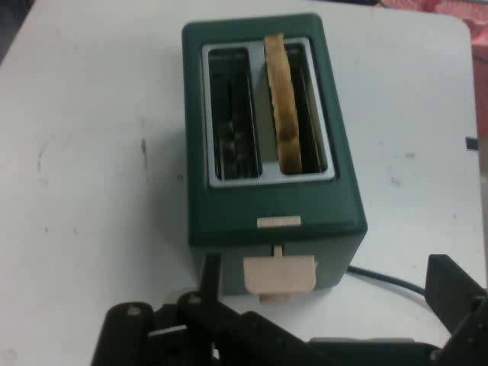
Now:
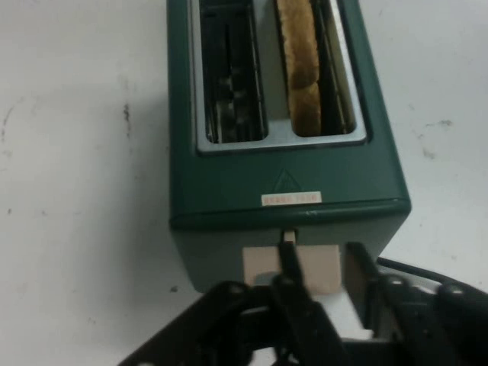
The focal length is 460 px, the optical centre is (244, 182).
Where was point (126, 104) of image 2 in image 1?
[143, 140]
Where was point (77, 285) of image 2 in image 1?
[104, 291]
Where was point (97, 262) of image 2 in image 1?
[121, 272]
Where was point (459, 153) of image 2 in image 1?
[420, 181]
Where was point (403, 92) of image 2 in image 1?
[375, 129]
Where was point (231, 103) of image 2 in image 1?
[232, 142]
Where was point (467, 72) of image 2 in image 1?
[428, 112]
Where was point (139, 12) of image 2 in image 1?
[152, 60]
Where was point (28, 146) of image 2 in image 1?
[61, 174]
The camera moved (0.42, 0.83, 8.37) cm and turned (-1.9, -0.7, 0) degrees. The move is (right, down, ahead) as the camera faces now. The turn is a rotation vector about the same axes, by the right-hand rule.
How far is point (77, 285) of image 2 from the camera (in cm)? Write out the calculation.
In image 1: (104, 291)
Lens distortion: small
With the camera's turn undone = (104, 291) rotated by (1.9, 0.7, 0) degrees = (111, 275)
Disparity in x = 111 - 77 = 34 px
Pixels from centre = 111 - 244 = -133 px
Depth = (focal length × move right - pixels from centre × move ahead) / disparity = (460 × 0.42 - (-133) × 8.37) / 34 = (193.2 - (-1113.21)) / 34 = 1306.41 / 34 = 38.4 cm
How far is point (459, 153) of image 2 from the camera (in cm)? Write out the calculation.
In image 1: (420, 181)
Lens distortion: small
With the camera's turn undone = (420, 181) rotated by (1.9, 0.7, 0) degrees = (427, 166)
Disparity in x = 427 - 459 = -32 px
Pixels from centre = 427 - 244 = 183 px
Depth = (focal length × move right - pixels from centre × move ahead) / disparity = (460 × 0.42 - 183 × 8.37) / (-32) = (193.2 - 1531.71) / (-32) = -1338.51 / (-32) = 41.8 cm
